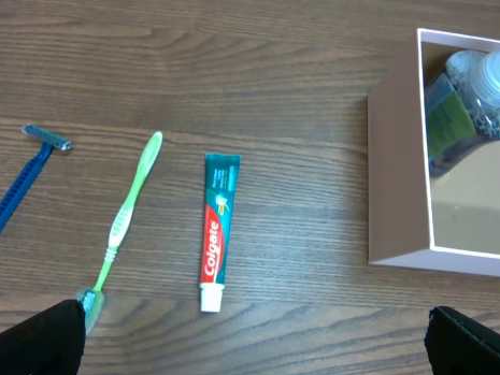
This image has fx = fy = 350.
How far ahead of the fingertips is the blue razor seen at (53, 141), measured along the gripper's pointing direction?

0.237 m

how far do the fingers have to go forward to get to the green toothbrush seen at (90, 297)

0.152 m

Looking at the image, is the blue razor seen at (53, 141) situated on the gripper's left or right?

left

Forward distance along the approach axis, fingertips to the toothpaste tube seen at (222, 162)?

0.243 m

Looking at the image, is the green toothbrush seen at (90, 297) situated on the gripper's left or right?

left

what sideways move puts the gripper in line with the toothpaste tube seen at (222, 162)?

left 0.034 m

